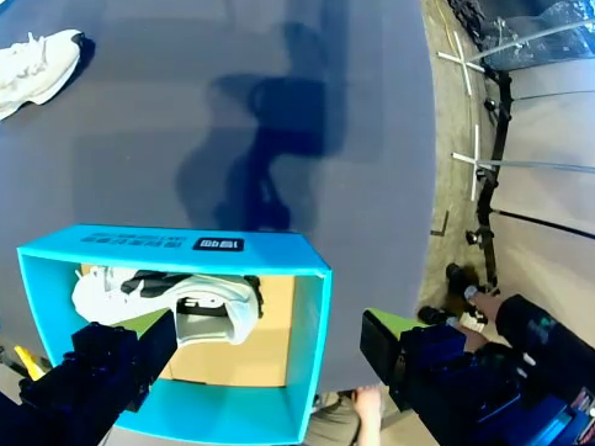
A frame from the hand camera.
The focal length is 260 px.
Query: Tell me the distance from the viewpoint to the surface at (415, 168). Report lengths in mm. No need to be exact.
Result: 392 mm
Query: Would you say the surface at (240, 198) is behind the surface at (132, 239), depth-wise, from the camera's view?
Result: yes
Query: Tell me the distance from the viewpoint to the surface at (168, 54). Report lengths in mm. No need to be exact.
Result: 290 mm
Query: The surface at (246, 397) — depth in mm? No need to be exact.
Result: 381 mm
Query: What is the depth value of the surface at (418, 49) in mm? No need to be exact.
Result: 356 mm
Query: Using depth, how far is the surface at (240, 198) from the surface at (132, 239) in mm? No need to be exact.
Result: 156 mm
Query: What depth does the camera see the surface at (217, 260) at in mm? No need to be exact.
Result: 235 mm
